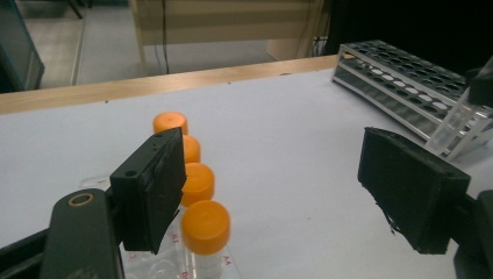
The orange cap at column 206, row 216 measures 2.0 centimeters across.
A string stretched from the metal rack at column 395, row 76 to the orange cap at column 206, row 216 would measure 38.5 centimeters.
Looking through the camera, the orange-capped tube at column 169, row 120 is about 15.7 centimeters away.
